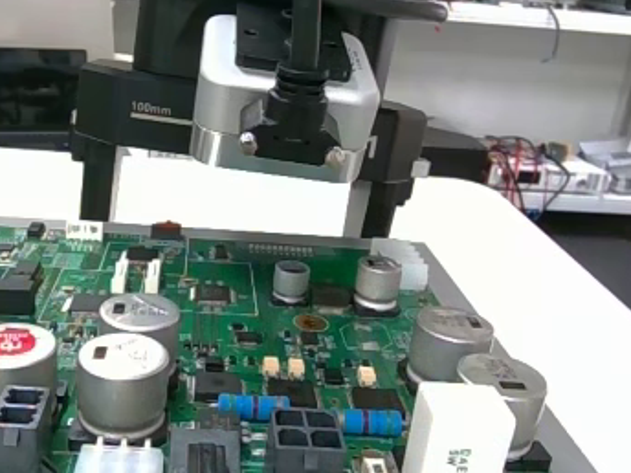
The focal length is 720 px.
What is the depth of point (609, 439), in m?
0.411
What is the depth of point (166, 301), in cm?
17.3
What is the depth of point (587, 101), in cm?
291.2
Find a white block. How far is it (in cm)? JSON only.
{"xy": [457, 450], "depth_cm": 12.1}
